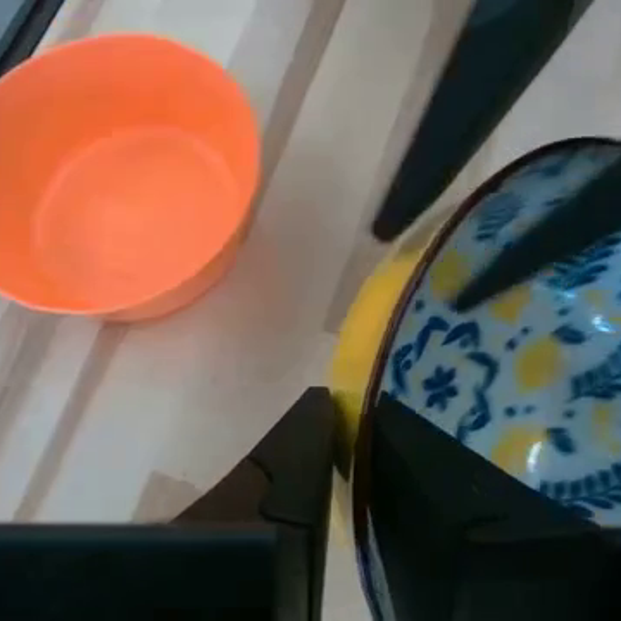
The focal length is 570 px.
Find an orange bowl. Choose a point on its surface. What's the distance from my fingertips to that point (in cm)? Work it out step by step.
Where the fingertips would meet: pixel (346, 413), depth ≈ 10.9 cm
Orange bowl: pixel (102, 166), depth ≈ 24.9 cm
Ahead = object depth - fingertip depth = 24.9 - 10.9 = 14.0 cm
Right of the fingertips ≈ -9.4 cm
Down from the fingertips ≈ -8.5 cm
Distance = sqrt(ahead^2 + right^2 + down^2) = sqrt(14.0^2 + (-9.4)^2 + (-8.5)^2) = 18.9 cm
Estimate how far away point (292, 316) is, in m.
0.228
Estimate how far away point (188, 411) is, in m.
0.218
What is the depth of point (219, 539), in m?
0.036
